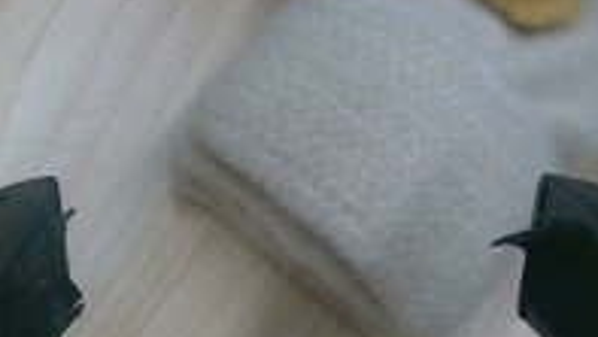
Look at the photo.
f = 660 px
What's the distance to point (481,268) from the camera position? 14.8 centimetres
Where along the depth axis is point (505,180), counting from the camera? 14.3 centimetres
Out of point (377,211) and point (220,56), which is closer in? point (377,211)
